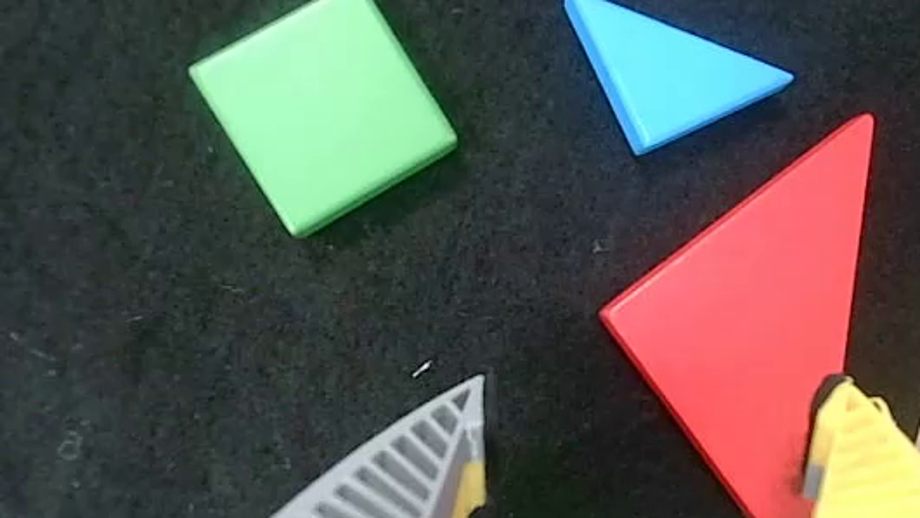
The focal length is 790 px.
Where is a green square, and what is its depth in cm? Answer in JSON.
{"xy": [324, 108], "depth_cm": 14.3}
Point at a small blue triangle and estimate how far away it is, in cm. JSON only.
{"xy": [671, 82], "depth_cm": 15.2}
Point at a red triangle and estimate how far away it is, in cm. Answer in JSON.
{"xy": [733, 326], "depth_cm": 15.0}
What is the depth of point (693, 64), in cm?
15.2
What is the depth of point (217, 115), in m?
0.141
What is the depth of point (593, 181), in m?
0.158
